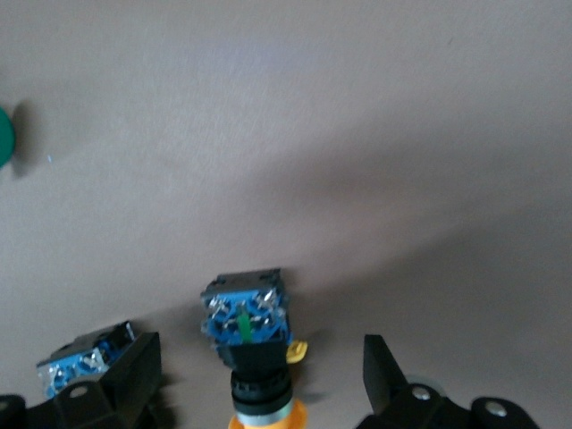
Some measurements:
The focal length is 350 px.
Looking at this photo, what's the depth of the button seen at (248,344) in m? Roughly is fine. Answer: Approximately 0.15 metres.
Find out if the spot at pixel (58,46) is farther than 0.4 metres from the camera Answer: No.
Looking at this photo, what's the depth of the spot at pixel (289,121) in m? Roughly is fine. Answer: Approximately 0.16 metres.
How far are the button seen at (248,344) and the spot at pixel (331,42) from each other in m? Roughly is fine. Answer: Approximately 0.14 metres.
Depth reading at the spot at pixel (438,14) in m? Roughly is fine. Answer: Approximately 0.15 metres.
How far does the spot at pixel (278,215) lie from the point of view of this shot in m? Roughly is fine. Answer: Approximately 0.17 metres.
